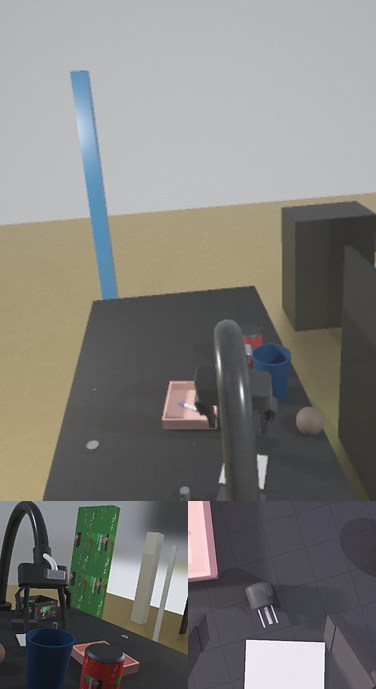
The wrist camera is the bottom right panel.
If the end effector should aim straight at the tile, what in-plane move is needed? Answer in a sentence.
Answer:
Aiming the tool tip at the tile without moving forward requires 0.7 inches to the right and 2.5 inches down.
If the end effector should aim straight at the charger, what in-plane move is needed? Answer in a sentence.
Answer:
Aiming the tool tip at the charger without moving forward requires 0.2 inches to the left and 0.5 inches up.
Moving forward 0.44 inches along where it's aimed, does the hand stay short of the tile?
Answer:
Yes
